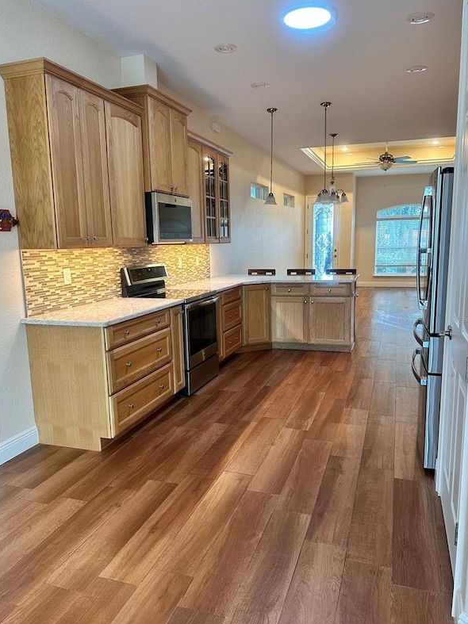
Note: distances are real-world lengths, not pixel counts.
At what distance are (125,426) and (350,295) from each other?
124 inches

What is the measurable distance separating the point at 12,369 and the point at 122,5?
2460 millimetres

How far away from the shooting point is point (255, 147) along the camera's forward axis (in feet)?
23.6

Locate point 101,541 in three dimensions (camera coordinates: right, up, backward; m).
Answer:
(-0.61, -1.07, -2.11)

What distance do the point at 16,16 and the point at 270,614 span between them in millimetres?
3506

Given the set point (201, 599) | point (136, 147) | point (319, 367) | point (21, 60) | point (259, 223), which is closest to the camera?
point (201, 599)

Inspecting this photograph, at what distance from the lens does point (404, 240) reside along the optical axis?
38.8ft

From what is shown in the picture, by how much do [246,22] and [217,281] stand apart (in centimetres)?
279

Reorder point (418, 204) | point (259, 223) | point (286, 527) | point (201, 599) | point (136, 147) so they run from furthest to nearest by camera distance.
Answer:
point (418, 204) > point (259, 223) > point (136, 147) > point (286, 527) > point (201, 599)

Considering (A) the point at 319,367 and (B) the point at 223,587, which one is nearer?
(B) the point at 223,587

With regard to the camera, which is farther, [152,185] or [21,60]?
[152,185]

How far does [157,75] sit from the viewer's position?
421cm

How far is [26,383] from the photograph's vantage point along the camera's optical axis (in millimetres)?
3082

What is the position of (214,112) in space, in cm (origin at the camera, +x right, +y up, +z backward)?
(-23, 234, -541)

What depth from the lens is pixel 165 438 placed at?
3.23 meters

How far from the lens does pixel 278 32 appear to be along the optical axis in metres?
3.37

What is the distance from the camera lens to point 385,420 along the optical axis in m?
3.45

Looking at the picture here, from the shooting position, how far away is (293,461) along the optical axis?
2853 millimetres

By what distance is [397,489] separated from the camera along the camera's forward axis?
2.50 meters

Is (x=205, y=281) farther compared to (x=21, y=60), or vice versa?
(x=205, y=281)

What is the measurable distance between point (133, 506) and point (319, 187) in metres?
10.1

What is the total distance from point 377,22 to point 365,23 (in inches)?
3.4

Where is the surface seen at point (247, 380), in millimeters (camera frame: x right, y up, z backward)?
(138, -678, -4517)
